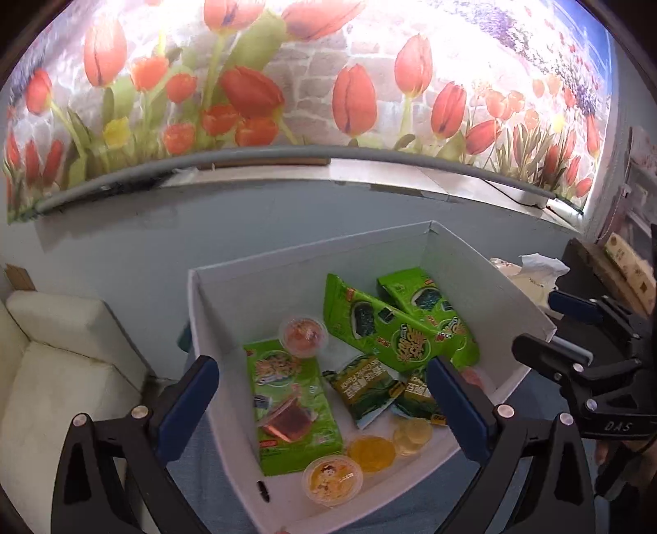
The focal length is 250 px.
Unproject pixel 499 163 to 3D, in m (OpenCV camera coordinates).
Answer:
(0.318, -0.219, 0.340)

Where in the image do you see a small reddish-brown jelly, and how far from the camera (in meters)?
(285, 423), 0.198 meters

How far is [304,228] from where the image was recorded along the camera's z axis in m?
0.398

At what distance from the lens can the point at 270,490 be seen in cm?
16.0

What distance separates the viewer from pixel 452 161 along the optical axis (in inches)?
13.15

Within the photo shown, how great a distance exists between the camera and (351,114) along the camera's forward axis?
273mm

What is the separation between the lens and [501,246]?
0.442m

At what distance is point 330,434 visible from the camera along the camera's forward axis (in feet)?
0.637

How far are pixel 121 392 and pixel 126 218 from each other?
497 millimetres

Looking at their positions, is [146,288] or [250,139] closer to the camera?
[250,139]

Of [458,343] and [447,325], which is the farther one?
[447,325]

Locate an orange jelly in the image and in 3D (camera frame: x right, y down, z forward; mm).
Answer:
(371, 452), at (42, 148, 184)

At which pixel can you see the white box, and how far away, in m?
[464, 263], 0.264 m

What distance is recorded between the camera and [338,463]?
0.167 m

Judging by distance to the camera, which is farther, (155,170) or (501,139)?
(501,139)

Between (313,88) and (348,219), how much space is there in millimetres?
210

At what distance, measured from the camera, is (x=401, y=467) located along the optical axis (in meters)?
0.181

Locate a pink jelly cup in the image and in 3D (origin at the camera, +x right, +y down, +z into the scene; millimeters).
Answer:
[303,333], at (-22, 52, 261)

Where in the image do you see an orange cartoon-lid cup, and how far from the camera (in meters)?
(332,480), 0.154 meters

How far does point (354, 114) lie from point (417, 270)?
226mm

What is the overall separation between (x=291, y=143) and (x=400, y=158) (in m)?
0.156

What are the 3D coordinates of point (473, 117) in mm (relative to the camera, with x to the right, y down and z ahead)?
(233, -259, 279)

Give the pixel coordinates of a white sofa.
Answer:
(61,369)
